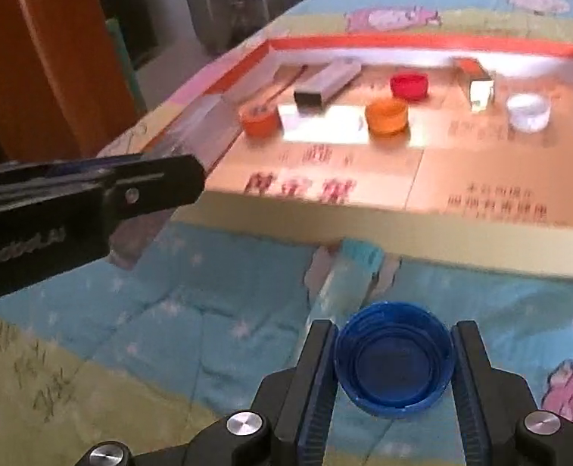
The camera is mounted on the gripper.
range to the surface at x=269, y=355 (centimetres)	21
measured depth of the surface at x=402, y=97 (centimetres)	34
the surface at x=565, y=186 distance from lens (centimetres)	23
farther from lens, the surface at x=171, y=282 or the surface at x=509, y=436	surface at x=171, y=282
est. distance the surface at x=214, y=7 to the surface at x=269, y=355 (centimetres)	219
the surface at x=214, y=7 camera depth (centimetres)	205
